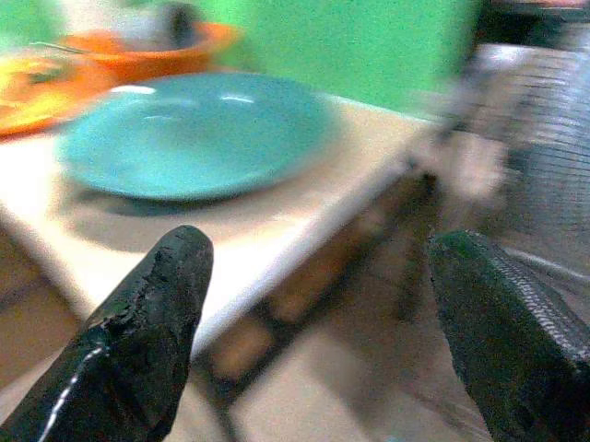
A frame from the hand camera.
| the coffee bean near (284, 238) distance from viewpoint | No coffee bean in this image |
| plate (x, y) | (189, 133) |
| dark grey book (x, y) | No dark grey book in view |
